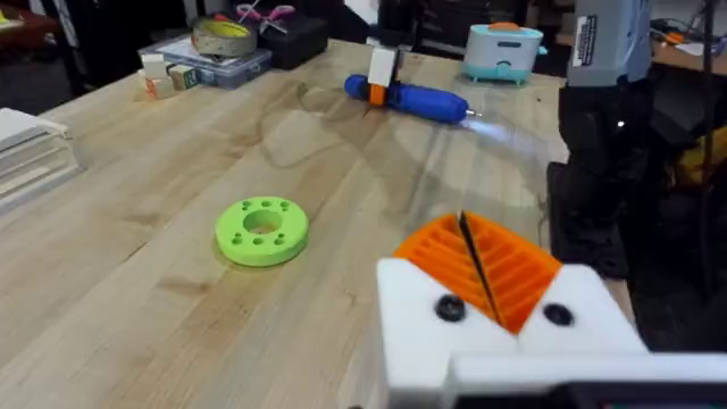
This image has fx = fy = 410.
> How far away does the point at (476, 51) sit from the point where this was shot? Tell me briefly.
Close to 30.4 inches.
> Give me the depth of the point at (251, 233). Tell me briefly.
Its depth is about 16.2 inches.
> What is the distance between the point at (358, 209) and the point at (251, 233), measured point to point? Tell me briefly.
I'd say 4.7 inches.
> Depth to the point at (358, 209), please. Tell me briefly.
Approximately 18.2 inches.
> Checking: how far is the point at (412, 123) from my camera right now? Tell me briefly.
The camera is 25.3 inches from the point at (412, 123).
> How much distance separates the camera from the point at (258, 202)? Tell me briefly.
Somewhere near 16.8 inches.
